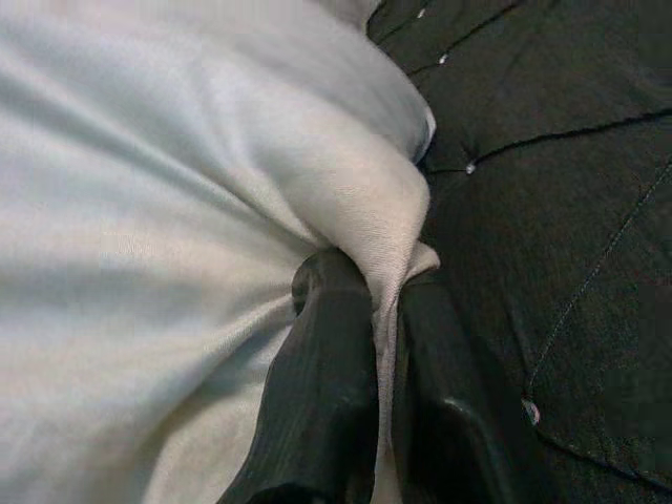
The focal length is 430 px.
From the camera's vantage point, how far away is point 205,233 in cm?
10.2

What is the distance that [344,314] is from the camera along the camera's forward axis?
0.069 meters

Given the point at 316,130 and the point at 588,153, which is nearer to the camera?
the point at 316,130

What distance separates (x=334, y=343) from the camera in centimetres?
6.4

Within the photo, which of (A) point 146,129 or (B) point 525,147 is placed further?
(B) point 525,147

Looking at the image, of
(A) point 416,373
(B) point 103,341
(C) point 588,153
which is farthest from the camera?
(C) point 588,153

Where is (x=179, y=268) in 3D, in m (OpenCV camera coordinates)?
(-0.035, 0.005, 0.095)

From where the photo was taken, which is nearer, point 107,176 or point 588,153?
point 107,176

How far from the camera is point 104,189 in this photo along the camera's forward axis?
10.2 centimetres

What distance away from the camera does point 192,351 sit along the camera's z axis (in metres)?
0.088

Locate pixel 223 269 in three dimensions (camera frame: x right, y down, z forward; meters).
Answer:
(-0.026, 0.005, 0.099)

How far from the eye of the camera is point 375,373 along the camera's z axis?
63 millimetres

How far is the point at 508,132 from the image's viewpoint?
1.254ft

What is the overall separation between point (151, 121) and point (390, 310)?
7.6cm

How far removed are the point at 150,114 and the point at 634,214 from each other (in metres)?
0.262

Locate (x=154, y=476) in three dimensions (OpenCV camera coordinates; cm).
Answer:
(-3.4, 4.3, 8.1)

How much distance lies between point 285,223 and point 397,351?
40mm

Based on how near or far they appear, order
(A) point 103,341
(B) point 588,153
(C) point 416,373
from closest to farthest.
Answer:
(C) point 416,373, (A) point 103,341, (B) point 588,153

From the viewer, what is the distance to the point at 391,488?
0.076 m

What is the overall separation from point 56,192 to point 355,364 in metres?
0.082

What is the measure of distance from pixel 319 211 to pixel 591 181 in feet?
0.858

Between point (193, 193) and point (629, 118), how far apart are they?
0.993 feet

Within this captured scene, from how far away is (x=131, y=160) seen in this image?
105mm
